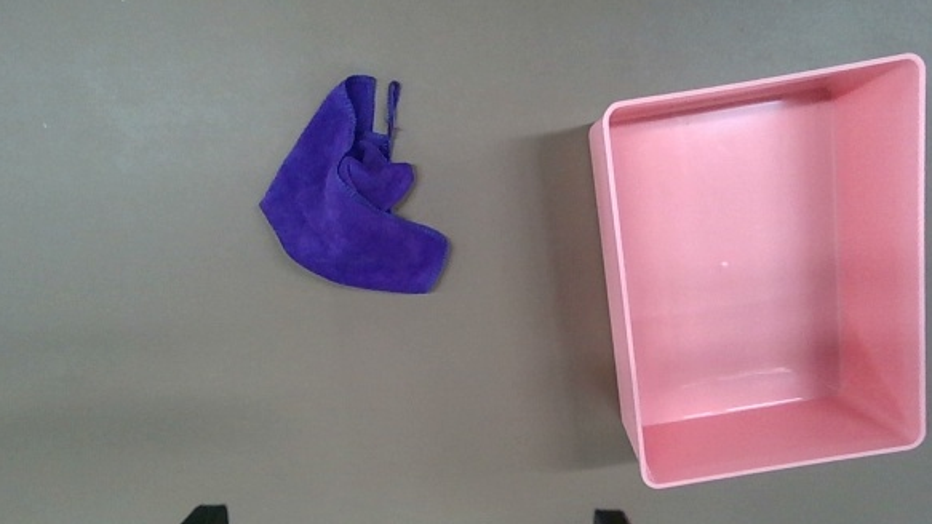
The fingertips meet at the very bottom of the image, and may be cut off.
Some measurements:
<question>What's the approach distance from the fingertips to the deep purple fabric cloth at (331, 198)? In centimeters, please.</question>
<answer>37.8 centimeters.</answer>
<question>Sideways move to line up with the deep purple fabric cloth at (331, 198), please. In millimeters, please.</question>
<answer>Left 93 millimeters.</answer>
